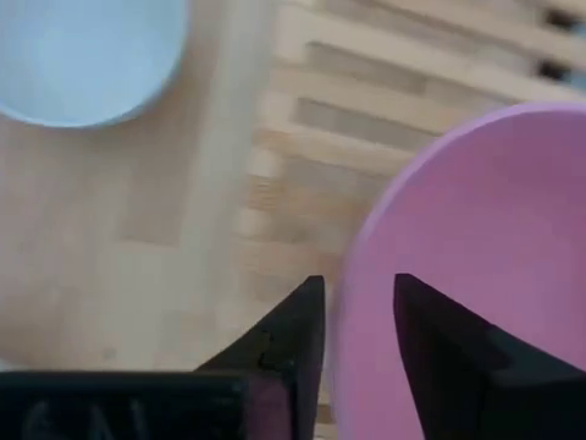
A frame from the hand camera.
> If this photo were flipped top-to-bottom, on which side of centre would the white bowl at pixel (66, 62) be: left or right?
left
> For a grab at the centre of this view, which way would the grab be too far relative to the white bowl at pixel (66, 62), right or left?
right
